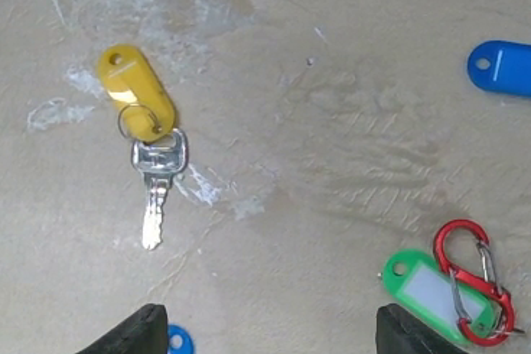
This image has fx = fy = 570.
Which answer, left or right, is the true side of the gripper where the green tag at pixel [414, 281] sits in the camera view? right
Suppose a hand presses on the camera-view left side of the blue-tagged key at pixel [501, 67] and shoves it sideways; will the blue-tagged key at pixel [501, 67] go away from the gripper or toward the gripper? away from the gripper
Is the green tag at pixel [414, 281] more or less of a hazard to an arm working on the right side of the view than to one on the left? more
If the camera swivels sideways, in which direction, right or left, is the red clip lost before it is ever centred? left
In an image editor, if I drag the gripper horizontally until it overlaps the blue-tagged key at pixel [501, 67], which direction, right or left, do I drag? right
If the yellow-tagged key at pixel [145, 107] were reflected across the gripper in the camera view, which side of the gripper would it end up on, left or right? right
